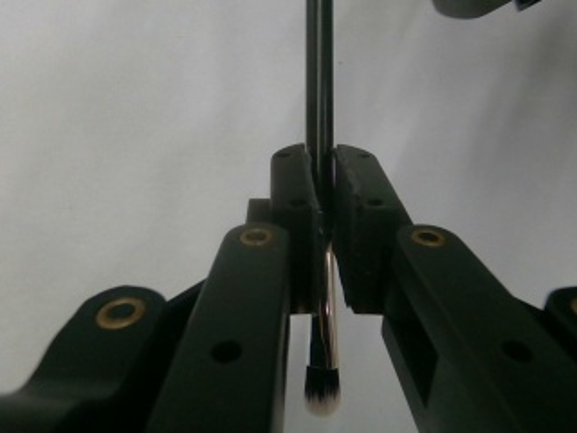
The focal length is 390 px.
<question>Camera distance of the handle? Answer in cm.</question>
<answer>11.1 centimeters.</answer>
